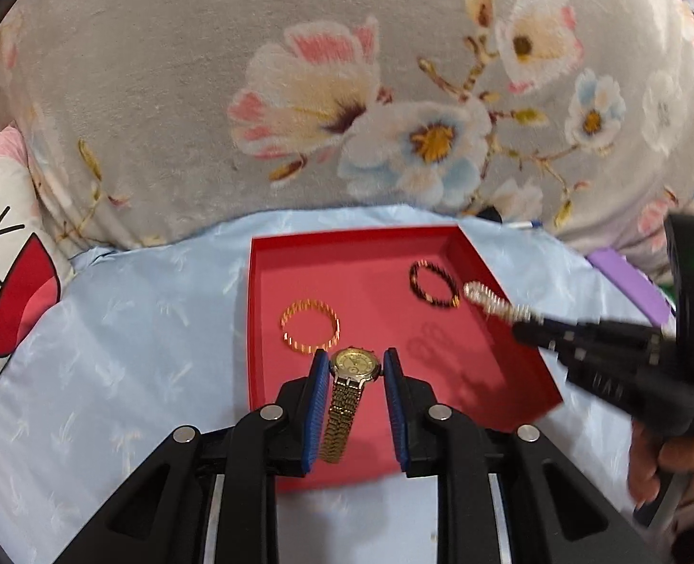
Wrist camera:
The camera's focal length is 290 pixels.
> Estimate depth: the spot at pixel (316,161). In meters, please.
Approx. 0.359 metres.
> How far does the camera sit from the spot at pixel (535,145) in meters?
Approx. 0.360 metres.
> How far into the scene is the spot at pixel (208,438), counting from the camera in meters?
Approx. 0.066 metres.
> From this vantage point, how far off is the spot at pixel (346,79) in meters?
Approx. 0.276 metres.
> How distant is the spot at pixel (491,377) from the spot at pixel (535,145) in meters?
Approx. 0.366 metres.
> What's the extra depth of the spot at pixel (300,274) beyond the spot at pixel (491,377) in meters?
Approx. 0.076 metres.
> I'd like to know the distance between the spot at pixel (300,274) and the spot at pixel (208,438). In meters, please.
Approx. 0.268 metres.
